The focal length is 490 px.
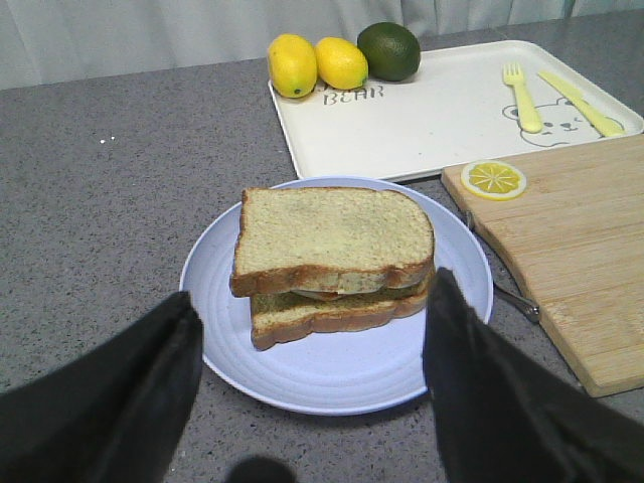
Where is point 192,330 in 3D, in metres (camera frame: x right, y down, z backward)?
(-0.027, 0.023, -0.104)

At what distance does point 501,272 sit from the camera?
0.39m

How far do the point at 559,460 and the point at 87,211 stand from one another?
1.602ft

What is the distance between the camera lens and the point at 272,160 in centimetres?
53.3

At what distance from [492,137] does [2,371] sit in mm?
495

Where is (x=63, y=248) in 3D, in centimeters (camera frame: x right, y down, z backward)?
(-22.9, 2.6, -44.0)

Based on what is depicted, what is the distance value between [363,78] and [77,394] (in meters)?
0.60

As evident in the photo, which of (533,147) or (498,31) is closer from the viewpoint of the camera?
(533,147)

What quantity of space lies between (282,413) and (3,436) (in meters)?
0.28

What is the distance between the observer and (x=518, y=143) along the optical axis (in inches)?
20.85

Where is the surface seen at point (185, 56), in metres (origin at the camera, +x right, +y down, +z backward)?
(-0.198, -0.235, -0.718)

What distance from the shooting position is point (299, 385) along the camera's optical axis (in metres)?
0.33

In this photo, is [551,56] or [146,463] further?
[551,56]

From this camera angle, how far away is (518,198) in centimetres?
43.8

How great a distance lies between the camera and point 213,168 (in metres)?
0.53

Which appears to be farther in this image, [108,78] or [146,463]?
[108,78]

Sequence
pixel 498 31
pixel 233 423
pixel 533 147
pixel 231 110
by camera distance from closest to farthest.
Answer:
1. pixel 233 423
2. pixel 533 147
3. pixel 231 110
4. pixel 498 31

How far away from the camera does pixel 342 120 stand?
58.8 centimetres

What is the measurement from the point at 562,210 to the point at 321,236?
21.8 centimetres

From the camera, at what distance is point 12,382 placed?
0.34 meters

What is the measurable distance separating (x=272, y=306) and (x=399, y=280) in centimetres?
9.2

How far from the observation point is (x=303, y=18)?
72.1 centimetres

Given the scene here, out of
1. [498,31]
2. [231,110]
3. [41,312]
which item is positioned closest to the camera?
[41,312]
